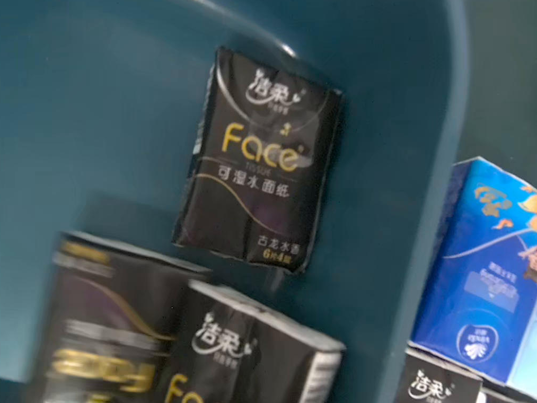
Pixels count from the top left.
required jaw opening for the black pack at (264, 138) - 4.8 cm.
